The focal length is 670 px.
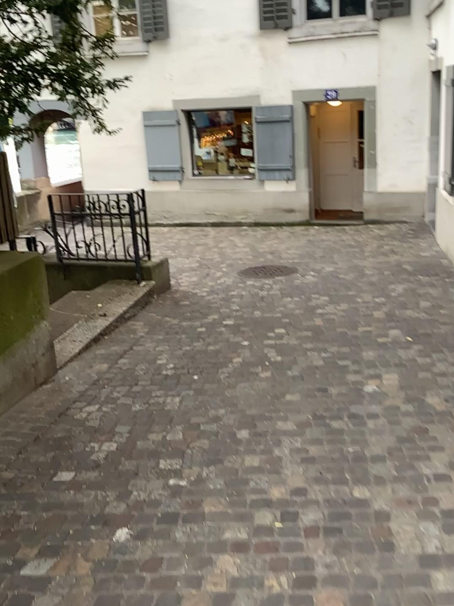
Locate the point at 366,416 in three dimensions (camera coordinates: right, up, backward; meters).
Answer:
(0.77, -0.62, -3.74)

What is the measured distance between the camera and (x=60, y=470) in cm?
348

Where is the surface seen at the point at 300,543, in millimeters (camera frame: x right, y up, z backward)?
(286, -930, -2677)

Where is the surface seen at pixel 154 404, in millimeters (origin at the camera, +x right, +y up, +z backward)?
(-446, -624, -4241)

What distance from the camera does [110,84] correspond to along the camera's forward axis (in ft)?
13.7

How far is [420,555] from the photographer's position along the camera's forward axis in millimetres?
2529

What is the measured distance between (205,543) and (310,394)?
1597mm

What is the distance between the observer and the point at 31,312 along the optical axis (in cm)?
458

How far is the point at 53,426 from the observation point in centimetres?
400

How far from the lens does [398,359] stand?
4.54 m

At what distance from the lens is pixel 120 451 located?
3628mm

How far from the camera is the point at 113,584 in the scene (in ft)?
8.37

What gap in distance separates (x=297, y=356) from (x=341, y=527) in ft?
7.22

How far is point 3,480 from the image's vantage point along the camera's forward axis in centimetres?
343
